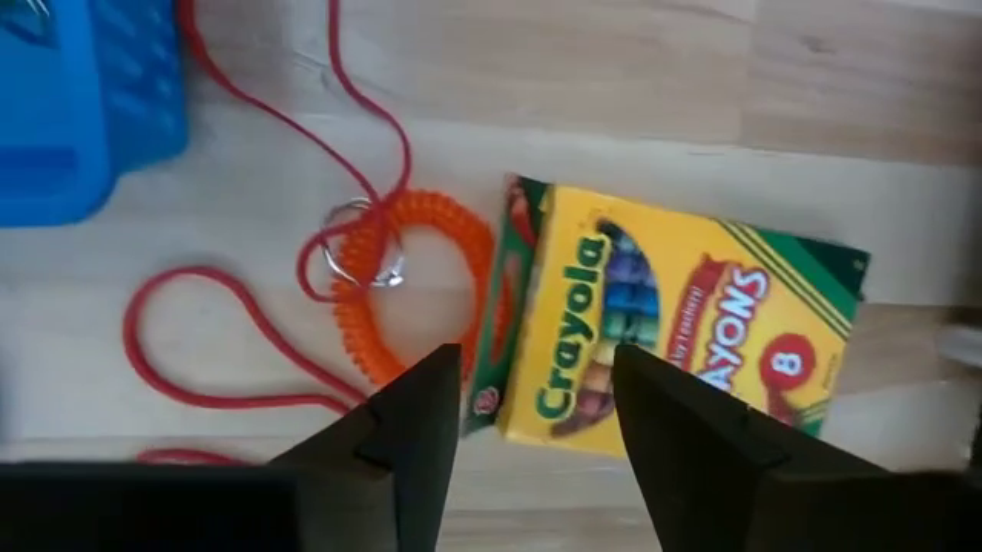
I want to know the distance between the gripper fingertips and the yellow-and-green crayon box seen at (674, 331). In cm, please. 4.8
